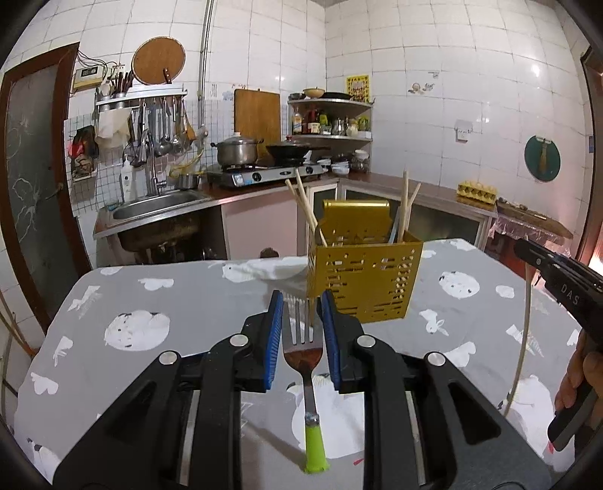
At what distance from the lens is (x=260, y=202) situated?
1.258 meters

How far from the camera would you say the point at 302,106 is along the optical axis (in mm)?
1816

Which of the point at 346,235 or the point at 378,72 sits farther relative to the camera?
the point at 378,72

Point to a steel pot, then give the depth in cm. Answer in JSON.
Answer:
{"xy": [237, 150], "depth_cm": 121.4}

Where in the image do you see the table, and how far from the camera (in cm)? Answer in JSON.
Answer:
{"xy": [169, 297], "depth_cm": 35.5}

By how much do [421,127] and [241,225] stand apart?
62.57 inches

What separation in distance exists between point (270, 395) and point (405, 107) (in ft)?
6.853

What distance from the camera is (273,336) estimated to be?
85mm

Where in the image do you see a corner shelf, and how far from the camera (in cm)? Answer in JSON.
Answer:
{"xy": [331, 121], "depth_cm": 190.7}

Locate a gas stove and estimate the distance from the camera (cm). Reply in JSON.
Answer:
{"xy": [264, 175], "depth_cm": 124.8}

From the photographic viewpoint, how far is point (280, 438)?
6.51 inches

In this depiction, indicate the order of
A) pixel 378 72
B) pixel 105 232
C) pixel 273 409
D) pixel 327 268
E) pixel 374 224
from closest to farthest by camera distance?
pixel 273 409, pixel 327 268, pixel 374 224, pixel 105 232, pixel 378 72

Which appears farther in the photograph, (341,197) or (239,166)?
(341,197)

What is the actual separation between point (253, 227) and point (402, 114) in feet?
5.053

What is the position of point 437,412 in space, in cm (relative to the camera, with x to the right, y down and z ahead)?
(3.8, 4.8, 4.3)

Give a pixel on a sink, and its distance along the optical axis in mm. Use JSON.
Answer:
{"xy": [150, 205], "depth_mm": 971}

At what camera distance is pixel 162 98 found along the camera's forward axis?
3.400 ft

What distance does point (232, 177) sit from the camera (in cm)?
112.3

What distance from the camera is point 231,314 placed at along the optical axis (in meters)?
0.335

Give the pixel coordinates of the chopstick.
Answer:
[521,347]

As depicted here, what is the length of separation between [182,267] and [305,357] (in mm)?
424

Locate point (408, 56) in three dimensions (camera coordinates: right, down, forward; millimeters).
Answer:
(913, -1560, 1360)

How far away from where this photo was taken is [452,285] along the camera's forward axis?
0.395 meters
